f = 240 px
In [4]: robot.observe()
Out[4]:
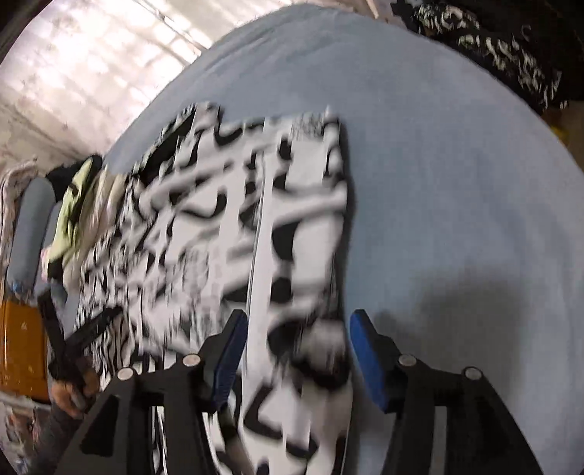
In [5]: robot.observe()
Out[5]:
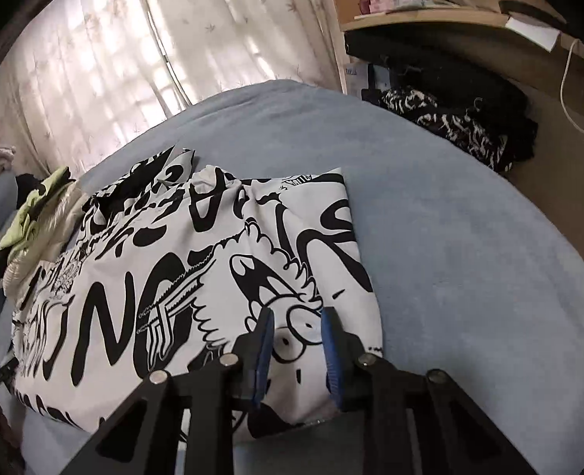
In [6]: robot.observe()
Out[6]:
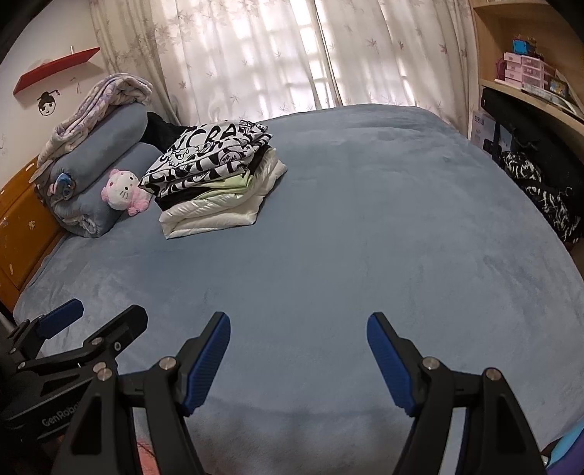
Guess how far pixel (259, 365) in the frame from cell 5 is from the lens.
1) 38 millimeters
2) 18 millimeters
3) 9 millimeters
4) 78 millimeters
4
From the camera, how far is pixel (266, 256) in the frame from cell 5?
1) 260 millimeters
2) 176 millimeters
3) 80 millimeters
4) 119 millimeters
2
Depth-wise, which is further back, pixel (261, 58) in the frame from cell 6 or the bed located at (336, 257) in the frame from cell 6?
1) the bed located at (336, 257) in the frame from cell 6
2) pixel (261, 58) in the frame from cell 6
2
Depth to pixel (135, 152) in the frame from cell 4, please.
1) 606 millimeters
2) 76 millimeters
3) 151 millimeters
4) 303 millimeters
1
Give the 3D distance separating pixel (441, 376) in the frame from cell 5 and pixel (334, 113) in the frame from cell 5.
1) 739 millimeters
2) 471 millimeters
2
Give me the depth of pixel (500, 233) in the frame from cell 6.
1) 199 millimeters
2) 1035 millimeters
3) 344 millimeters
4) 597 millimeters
3
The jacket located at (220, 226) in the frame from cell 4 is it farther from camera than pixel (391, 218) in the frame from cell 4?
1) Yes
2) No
1
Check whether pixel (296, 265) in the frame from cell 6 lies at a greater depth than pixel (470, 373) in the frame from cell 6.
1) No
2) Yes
2
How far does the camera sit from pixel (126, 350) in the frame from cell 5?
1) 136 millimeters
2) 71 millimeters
1
